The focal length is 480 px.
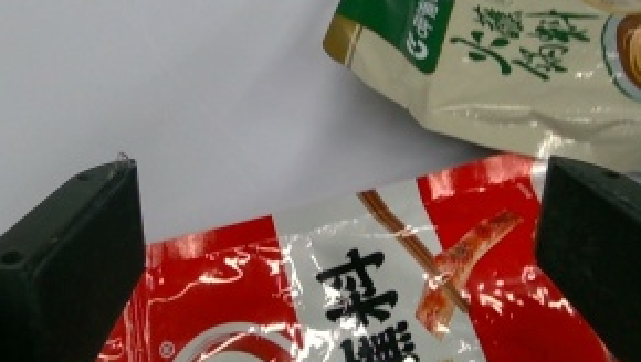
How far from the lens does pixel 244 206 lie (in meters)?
0.202

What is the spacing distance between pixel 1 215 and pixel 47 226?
167 mm

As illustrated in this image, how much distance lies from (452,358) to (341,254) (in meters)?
0.051

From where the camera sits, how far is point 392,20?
19.9 cm

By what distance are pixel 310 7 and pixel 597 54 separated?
0.132 meters

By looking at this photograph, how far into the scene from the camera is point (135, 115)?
22.2 cm

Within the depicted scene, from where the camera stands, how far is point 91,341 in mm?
77

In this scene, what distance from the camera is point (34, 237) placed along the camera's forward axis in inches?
2.66

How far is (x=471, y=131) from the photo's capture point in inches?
7.36

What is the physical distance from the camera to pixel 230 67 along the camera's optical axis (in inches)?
9.08

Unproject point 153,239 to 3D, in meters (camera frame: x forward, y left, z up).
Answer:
(0.198, 0.070, -0.024)

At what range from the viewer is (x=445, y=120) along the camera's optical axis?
7.39 inches

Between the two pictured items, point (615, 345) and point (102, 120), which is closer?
point (615, 345)

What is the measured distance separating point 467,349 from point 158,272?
0.113 m

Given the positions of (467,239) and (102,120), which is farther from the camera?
(102,120)

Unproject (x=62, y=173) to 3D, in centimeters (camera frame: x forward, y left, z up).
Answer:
(21.1, 11.7, 0.3)

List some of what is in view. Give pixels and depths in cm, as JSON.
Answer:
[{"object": "red pouch", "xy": [396, 329], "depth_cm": 17.0}]

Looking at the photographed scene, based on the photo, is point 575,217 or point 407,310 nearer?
point 575,217
